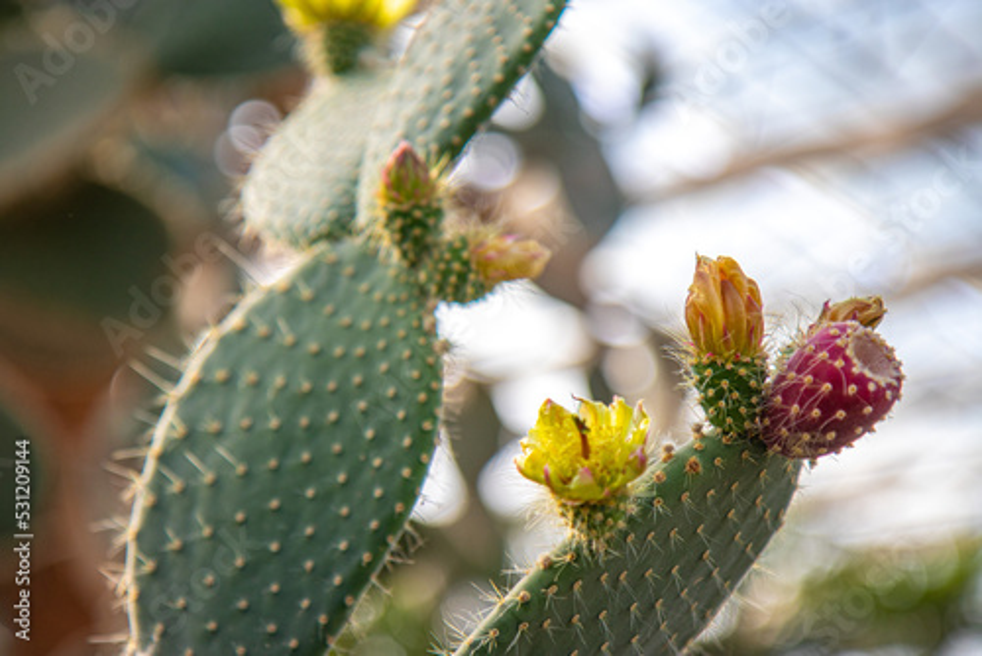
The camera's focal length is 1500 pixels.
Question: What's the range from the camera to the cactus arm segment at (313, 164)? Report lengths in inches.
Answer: ~29.3 in

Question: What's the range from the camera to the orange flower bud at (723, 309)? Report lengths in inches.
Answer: ~21.5 in

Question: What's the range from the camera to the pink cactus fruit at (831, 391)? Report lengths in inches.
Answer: ~20.9 in

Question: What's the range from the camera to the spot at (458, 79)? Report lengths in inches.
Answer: ~26.8 in

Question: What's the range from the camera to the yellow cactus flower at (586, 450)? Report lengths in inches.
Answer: ~21.1 in

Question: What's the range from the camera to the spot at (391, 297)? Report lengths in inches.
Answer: ~26.0 in

